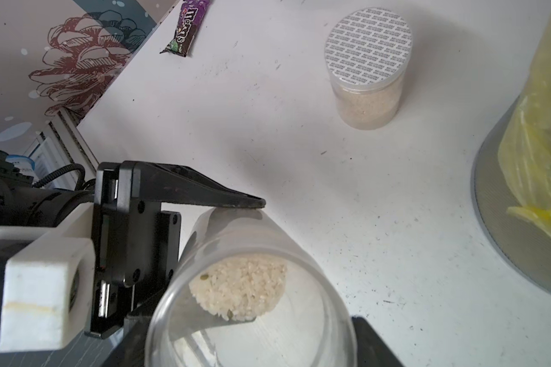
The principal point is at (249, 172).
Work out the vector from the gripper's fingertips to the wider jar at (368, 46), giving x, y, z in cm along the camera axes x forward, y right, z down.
(19.6, 11.9, -16.7)
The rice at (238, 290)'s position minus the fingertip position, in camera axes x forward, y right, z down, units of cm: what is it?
(6.7, -0.8, 1.3)
